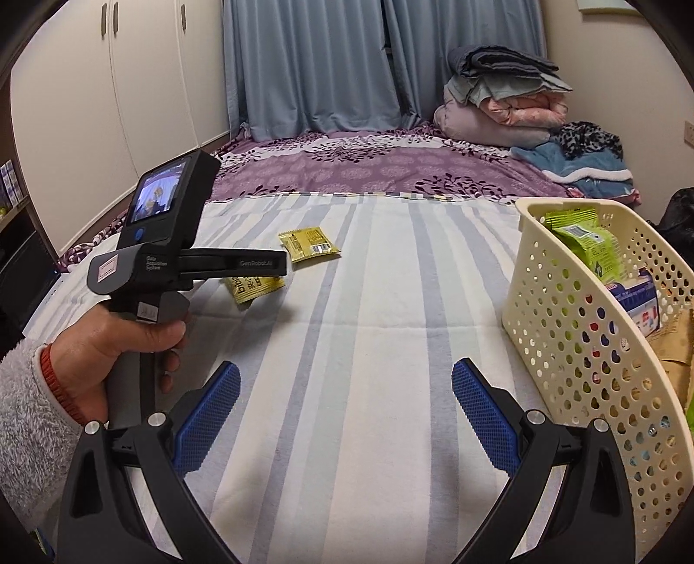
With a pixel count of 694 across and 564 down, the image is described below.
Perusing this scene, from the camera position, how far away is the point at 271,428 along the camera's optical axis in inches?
6.15

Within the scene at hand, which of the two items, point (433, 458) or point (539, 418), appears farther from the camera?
point (433, 458)

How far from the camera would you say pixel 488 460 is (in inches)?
4.74

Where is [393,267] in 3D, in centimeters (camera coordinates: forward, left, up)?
(27.6, -5.0, 1.9)

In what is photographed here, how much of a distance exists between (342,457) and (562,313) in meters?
0.158

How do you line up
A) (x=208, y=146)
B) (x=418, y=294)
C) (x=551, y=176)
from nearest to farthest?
(x=418, y=294)
(x=551, y=176)
(x=208, y=146)

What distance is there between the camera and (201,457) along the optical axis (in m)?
0.067

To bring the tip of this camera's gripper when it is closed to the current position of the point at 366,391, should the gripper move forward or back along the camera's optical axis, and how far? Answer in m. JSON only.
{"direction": "forward", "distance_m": 0.044}

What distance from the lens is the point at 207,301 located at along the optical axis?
259 millimetres

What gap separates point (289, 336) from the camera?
0.712 feet

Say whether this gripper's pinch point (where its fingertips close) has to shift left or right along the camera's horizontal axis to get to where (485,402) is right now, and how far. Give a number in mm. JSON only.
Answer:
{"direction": "right", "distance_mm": 48}

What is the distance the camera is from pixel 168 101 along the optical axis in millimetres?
747

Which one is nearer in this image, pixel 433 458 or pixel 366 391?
pixel 433 458

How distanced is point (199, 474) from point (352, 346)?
5.99 inches

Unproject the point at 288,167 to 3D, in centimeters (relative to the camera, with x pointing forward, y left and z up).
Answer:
(85.2, 20.0, 41.2)

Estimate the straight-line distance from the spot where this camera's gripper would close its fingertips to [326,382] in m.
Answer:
0.063

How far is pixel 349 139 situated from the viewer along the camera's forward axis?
1.100 meters

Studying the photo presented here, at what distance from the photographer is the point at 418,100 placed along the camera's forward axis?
1.124 meters

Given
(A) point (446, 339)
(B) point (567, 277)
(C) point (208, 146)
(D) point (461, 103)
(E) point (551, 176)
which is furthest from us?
(C) point (208, 146)

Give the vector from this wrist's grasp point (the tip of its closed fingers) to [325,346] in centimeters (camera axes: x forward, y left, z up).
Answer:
(7.6, 1.8, -1.1)

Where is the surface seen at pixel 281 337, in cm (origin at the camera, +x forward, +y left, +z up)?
(21.7, 5.4, -4.3)

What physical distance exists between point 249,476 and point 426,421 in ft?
0.390

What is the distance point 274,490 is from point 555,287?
0.206 metres

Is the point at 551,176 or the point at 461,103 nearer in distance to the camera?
the point at 551,176

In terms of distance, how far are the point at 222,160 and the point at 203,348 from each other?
1182mm

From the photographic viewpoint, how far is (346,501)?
11.6 cm

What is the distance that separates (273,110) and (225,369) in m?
1.510
